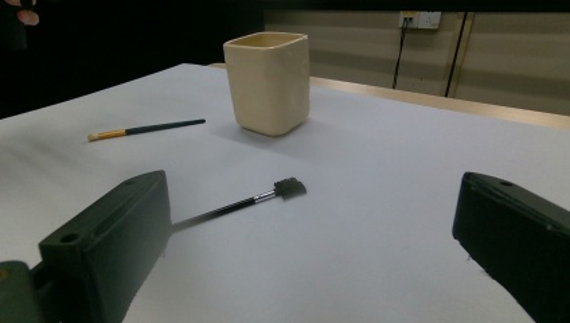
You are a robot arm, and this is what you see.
(1) How wide should I open the fingers to get around the cream square cup? Report lengths in metres.
Solution: 0.098 metres
(2) How far back from the lens is the cream square cup? Report lengths in metres.
Solution: 0.311 metres
(3) The cream square cup at pixel 266,57 is how far from the brush at pixel 289,187? Report lengths in metres.
Solution: 0.141 metres
(4) What's the depth of the brush at pixel 289,187 in this frame? Report lengths in metres.
Solution: 0.282 metres
